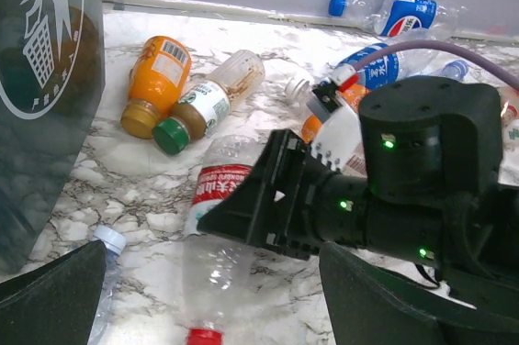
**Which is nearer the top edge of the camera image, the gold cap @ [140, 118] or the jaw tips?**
the gold cap @ [140, 118]

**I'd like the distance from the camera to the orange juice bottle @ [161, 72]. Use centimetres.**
40.8

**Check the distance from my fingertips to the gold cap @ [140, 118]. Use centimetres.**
28.9

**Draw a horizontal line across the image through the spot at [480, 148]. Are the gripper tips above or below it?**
below

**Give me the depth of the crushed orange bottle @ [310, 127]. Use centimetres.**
43.7

